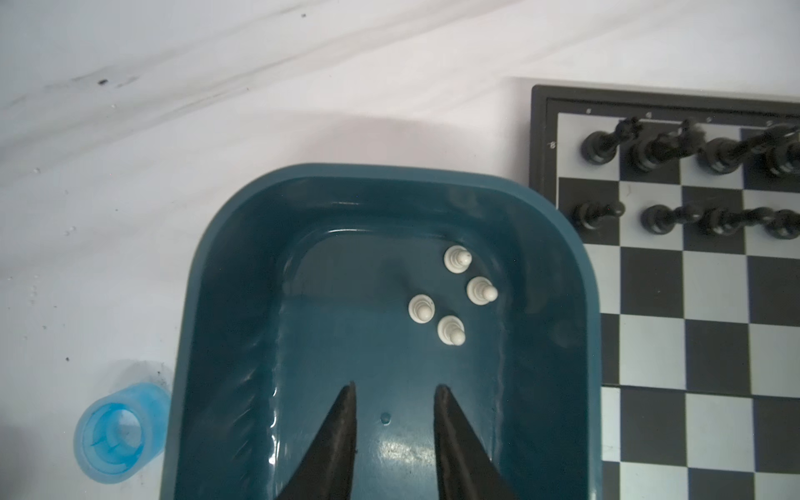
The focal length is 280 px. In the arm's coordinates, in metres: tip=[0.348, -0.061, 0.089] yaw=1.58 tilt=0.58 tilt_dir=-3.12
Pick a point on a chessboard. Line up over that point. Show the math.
Chessboard: at (696, 263)
Where the gripper would land: (393, 348)
Offset right in the picture ≈ 0.171 m
Offset up in the picture ≈ 0.047 m
Picture right, in the arm's axes = (cos(yaw), sin(yaw)) = (cos(1.58), sin(1.58)) = (-0.009, 1.000)
Picture up, in the arm's axes = (-sin(yaw), cos(yaw)) = (-1.000, -0.009)
Move = offset right × picture right + offset up × picture up = 0.171 × (-0.009, 1.000) + 0.047 × (-1.000, -0.009) = (-0.049, 0.171) m
Goal = tip + move = (0.348, -0.061) + (-0.049, 0.171) = (0.299, 0.110) m
Distance to move = √((-0.049)² + 0.171²) = 0.178 m
Lined up before moving (within 0.02 m)? 0.178 ≥ 0.02, so no
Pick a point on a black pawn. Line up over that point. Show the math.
Black pawn: at (659, 217)
Where the gripper would land: (393, 348)
Offset right in the picture ≈ 0.145 m
Offset up in the picture ≈ 0.070 m
Picture right, in the arm's axes = (cos(yaw), sin(yaw)) = (cos(1.58), sin(1.58)) = (-0.009, 1.000)
Picture up, in the arm's axes = (-sin(yaw), cos(yaw)) = (-1.000, -0.009)
Move = offset right × picture right + offset up × picture up = 0.145 × (-0.009, 1.000) + 0.070 × (-1.000, -0.009) = (-0.071, 0.144) m
Goal = tip + move = (0.348, -0.061) + (-0.071, 0.144) = (0.277, 0.083) m
Distance to move = √((-0.071)² + 0.144²) = 0.161 m
Lined up before moving (within 0.02 m)? 0.161 ≥ 0.02, so no
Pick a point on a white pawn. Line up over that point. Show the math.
White pawn: at (481, 292)
Where the gripper would land: (393, 348)
Offset right in the picture ≈ 0.051 m
Offset up in the picture ≈ 0.032 m
Picture right, in the arm's axes = (cos(yaw), sin(yaw)) = (cos(1.58), sin(1.58)) = (-0.009, 1.000)
Picture up, in the arm's axes = (-sin(yaw), cos(yaw)) = (-1.000, -0.009)
Move = offset right × picture right + offset up × picture up = 0.051 × (-0.009, 1.000) + 0.032 × (-1.000, -0.009) = (-0.032, 0.051) m
Goal = tip + move = (0.348, -0.061) + (-0.032, 0.051) = (0.316, -0.010) m
Distance to move = √((-0.032)² + 0.051²) = 0.060 m
Lined up before moving (within 0.02 m)? 0.060 ≥ 0.02, so no
